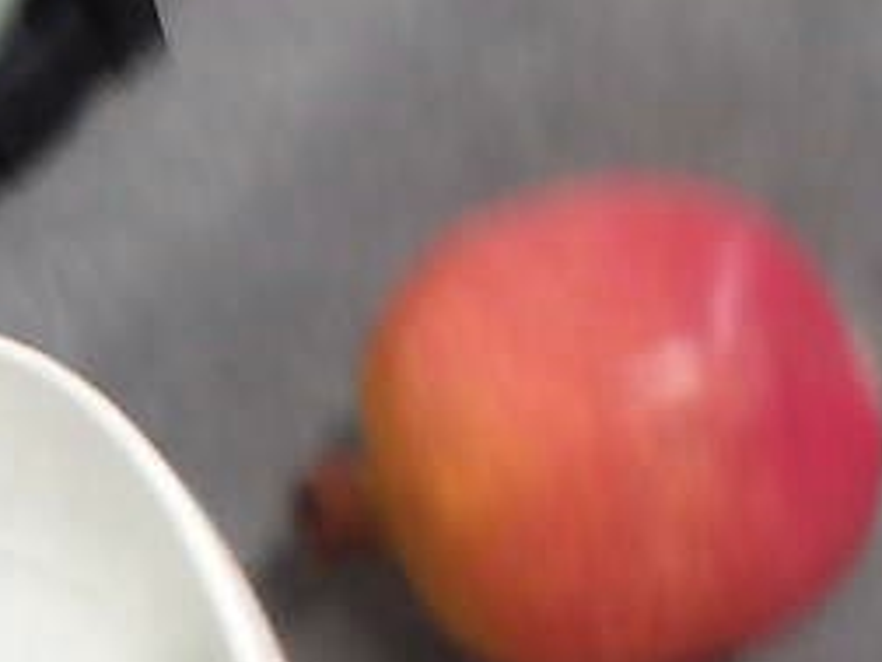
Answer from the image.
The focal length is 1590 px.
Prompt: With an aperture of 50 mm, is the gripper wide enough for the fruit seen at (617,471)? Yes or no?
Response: No.

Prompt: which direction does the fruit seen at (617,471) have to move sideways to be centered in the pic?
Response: left

